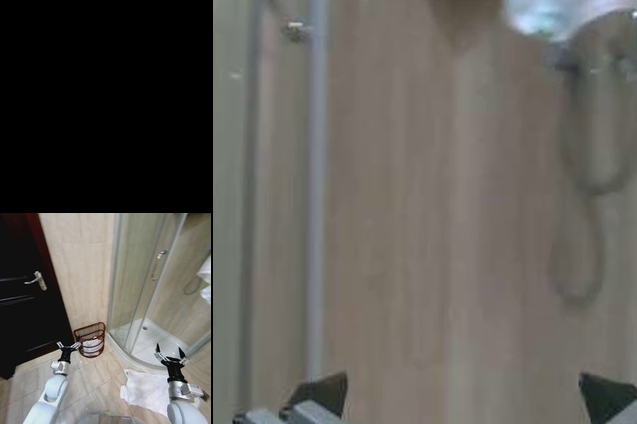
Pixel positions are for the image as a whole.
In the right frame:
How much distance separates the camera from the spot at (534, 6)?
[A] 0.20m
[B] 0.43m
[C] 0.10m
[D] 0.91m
B
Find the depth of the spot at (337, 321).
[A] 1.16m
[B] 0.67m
A
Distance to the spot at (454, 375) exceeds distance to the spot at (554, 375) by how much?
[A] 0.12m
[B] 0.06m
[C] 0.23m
C
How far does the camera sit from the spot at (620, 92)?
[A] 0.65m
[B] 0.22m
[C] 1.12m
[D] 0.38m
C
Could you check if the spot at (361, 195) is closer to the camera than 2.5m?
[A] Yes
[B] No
A
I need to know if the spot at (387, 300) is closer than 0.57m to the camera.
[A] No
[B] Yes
A
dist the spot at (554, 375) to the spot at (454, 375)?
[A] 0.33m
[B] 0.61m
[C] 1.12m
A
